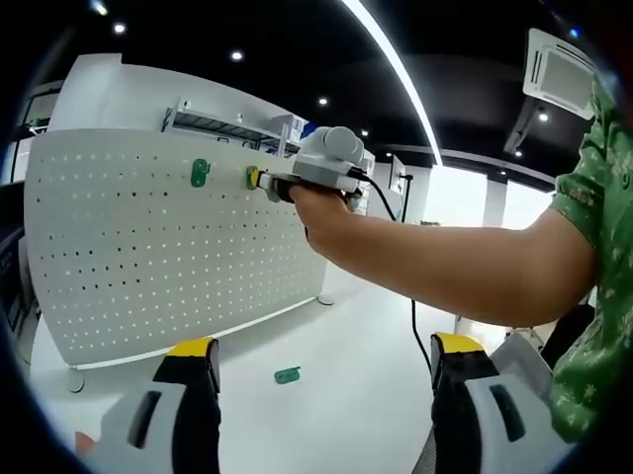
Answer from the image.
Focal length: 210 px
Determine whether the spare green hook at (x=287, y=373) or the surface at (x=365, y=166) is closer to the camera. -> spare green hook at (x=287, y=373)
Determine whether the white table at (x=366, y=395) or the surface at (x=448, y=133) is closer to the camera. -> white table at (x=366, y=395)
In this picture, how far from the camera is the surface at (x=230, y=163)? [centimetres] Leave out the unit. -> 31.1
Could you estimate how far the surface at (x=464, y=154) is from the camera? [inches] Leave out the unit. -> 150.4
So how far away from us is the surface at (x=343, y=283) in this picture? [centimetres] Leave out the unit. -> 78.4
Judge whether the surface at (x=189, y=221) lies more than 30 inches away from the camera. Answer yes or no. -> no
